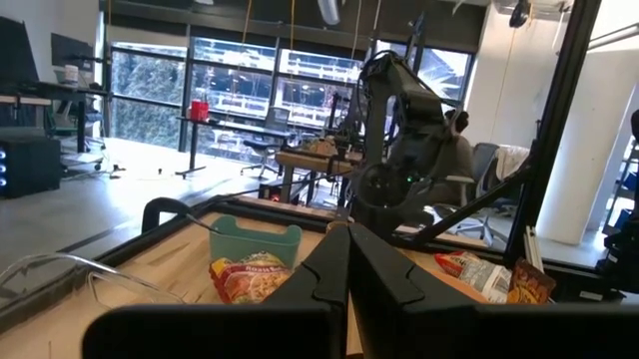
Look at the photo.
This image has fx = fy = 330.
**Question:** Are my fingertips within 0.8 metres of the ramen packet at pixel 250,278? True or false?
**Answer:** true

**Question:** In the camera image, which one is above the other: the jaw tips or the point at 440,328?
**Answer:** the jaw tips

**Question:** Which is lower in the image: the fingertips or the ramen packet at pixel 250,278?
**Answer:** the ramen packet at pixel 250,278

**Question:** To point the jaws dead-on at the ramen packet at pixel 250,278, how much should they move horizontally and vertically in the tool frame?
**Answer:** left: 0.104 metres / down: 0.205 metres

